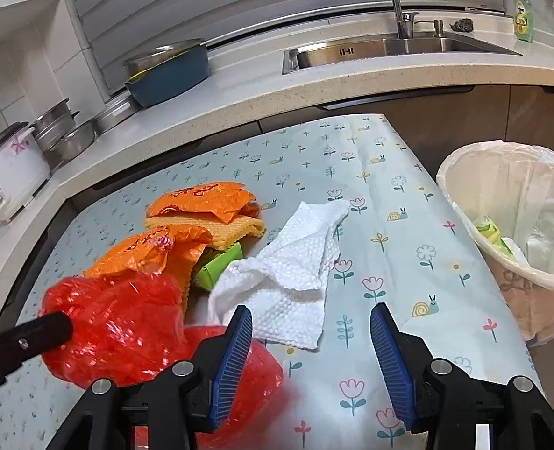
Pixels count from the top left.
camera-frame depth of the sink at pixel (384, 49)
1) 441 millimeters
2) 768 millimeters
2
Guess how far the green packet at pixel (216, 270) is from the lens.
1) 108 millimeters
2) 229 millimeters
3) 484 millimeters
2
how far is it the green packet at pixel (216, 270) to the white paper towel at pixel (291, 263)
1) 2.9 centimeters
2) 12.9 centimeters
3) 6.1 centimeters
3
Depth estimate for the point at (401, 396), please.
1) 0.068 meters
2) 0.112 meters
1
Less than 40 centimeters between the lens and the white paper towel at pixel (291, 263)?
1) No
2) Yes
2
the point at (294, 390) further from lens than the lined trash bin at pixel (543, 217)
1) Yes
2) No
2
